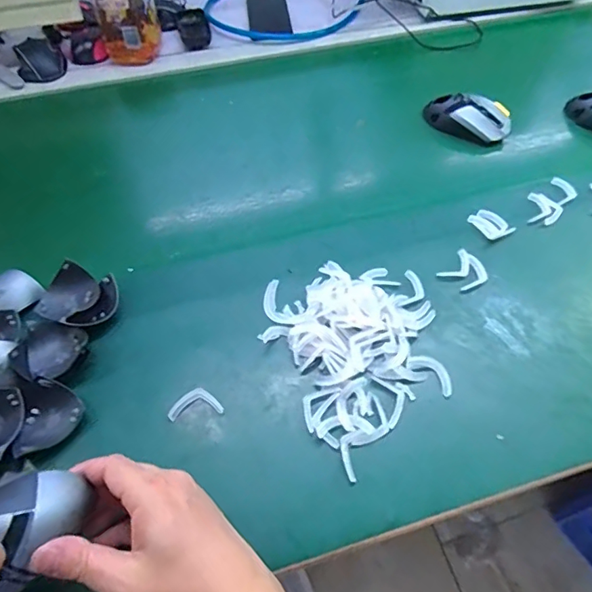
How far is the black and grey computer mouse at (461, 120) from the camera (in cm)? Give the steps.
Opposite edges: (426, 104), (510, 133)
Real size: about 12.4 cm
Size in the image = sqrt((510 - 426)^2 + (133 - 104)^2) = 89 px
Focal length: about 480 px
Depth = focal length * real size / size in the image = 480 * 12.4 / 89 = 66.9 cm
